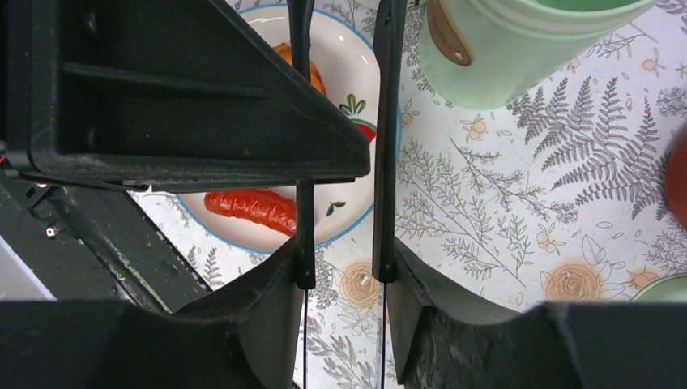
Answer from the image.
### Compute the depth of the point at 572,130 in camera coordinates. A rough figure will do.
roughly 28 centimeters

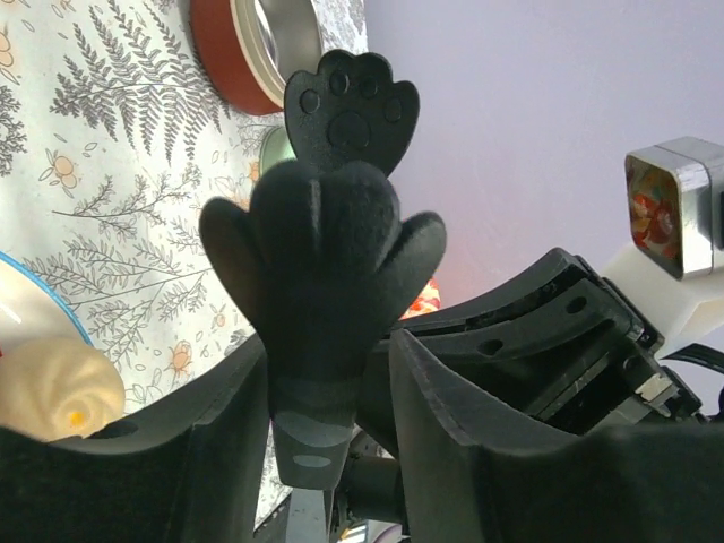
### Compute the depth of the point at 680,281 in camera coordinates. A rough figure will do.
roughly 17 centimeters

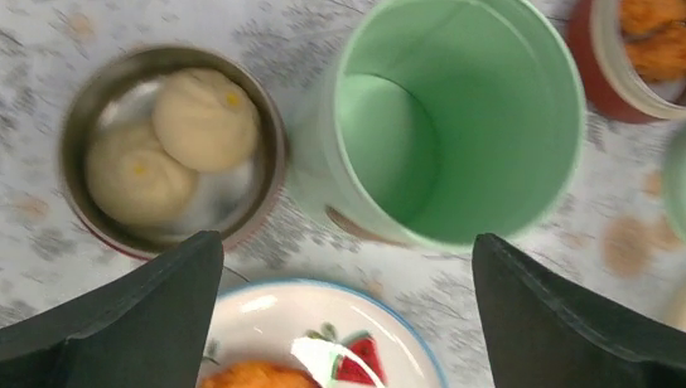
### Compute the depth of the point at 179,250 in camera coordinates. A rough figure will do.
roughly 13 centimeters

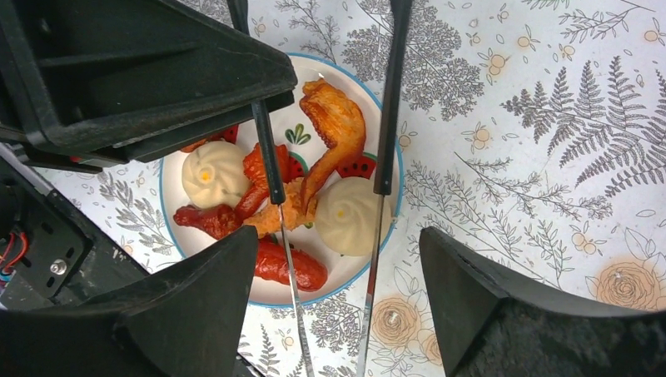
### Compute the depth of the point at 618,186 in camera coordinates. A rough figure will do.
roughly 26 centimeters

